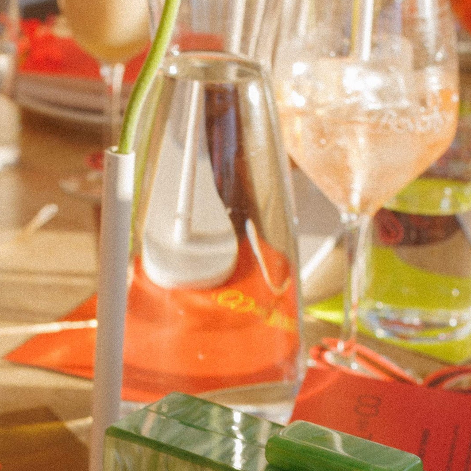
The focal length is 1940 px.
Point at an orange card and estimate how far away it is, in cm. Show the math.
Pixel: (190, 333)
Edges: (6, 359), (296, 313)
Apparent size = √((296 - 6)² + (359 - 313)²) = 294 px
Physical size ≈ 13.3 cm
Depth = focal length · physical size / apparent size = 1940 · 13.3 / 294 = 87.8 cm
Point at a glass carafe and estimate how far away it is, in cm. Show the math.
Pixel: (215, 243)
Edges: (207, 52), (222, 403)
Apparent size = √((222 - 207)² + (403 - 52)²) = 351 px
Physical size ≈ 15.7 cm
Depth = focal length · physical size / apparent size = 1940 · 15.7 / 351 = 86.8 cm
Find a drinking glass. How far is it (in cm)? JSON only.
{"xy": [371, 93], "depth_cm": 92.9}
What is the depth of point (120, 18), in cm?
122.1
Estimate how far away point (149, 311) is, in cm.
88.2
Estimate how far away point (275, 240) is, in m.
0.87
